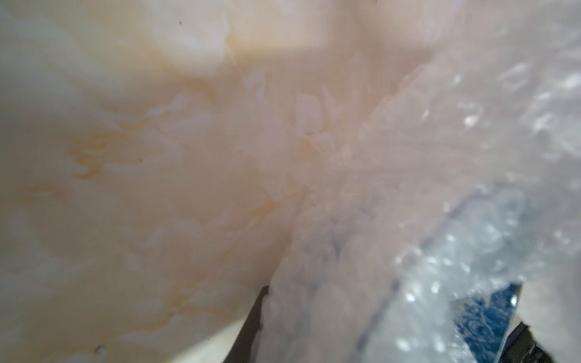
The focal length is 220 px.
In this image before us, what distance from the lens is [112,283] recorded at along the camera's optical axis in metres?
0.074

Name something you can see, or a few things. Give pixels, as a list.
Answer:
- wrapped bowl [482, 313]

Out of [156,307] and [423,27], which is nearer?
[156,307]

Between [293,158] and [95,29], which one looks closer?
[95,29]

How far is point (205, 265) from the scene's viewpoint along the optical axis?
0.086 meters

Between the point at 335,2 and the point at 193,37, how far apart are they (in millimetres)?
57

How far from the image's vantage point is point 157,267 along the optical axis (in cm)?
7.8

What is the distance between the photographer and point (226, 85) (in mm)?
76

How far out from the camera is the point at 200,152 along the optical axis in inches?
3.03

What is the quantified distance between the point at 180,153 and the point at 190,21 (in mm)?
39

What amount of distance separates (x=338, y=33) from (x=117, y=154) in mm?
90

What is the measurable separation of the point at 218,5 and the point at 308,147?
0.183ft

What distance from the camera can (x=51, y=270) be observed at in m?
0.066

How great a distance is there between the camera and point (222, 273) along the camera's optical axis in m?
0.089

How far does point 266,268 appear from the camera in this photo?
9.7 cm

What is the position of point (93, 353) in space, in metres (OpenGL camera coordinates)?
(-0.065, -0.053, -0.075)

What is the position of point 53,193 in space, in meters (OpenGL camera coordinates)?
(-0.066, -0.003, -0.063)

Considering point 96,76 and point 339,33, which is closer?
point 96,76
